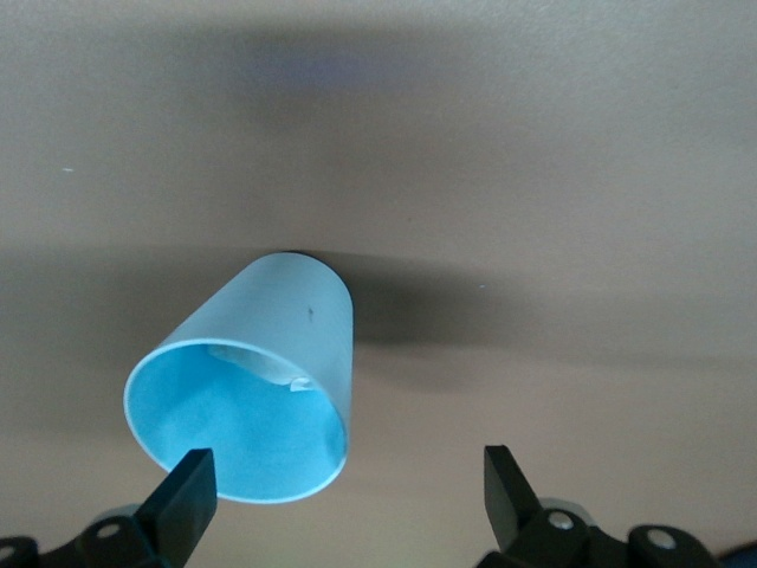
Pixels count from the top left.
The displacement from the fingertips to the smooth tapered plastic cup in the end-effector frame is 5cm left, 1cm up and 5cm forward.
